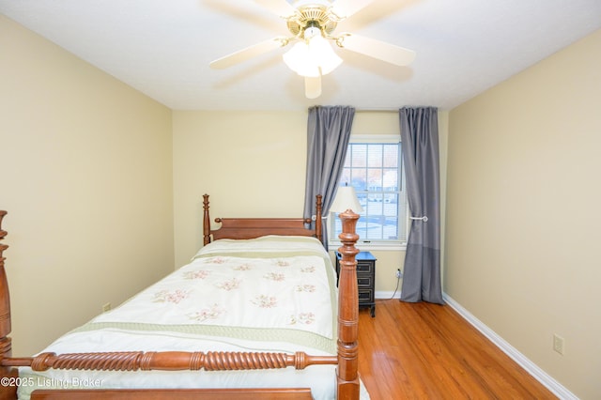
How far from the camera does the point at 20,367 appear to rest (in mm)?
1061

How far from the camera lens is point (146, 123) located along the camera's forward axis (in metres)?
2.79

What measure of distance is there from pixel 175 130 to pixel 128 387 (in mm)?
2921

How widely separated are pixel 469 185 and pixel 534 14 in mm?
1726

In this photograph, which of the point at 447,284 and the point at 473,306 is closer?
the point at 473,306

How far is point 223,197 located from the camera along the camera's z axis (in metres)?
3.29

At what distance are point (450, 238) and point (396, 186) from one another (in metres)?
0.90

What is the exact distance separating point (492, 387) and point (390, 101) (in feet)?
8.89

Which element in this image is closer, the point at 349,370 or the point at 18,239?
the point at 349,370

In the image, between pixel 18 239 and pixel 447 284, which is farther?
pixel 447 284

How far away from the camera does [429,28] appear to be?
1.58 meters

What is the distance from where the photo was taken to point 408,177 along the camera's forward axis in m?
3.15

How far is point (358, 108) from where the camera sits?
316 centimetres

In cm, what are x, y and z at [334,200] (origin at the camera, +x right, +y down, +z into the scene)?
(38, 1, 287)

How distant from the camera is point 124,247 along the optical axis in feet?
8.12

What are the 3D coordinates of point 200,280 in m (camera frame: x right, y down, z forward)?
(-0.74, 0.60, 1.90)

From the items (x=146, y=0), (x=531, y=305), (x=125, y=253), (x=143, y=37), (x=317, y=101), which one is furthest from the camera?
(x=317, y=101)

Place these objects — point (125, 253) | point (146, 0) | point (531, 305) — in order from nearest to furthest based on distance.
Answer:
point (146, 0) → point (531, 305) → point (125, 253)

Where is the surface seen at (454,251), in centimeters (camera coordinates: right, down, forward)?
(186, 62, 308)

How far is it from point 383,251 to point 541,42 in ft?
7.89

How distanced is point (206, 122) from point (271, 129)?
84cm

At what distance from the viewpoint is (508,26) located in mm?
1559

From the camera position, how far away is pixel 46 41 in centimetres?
174
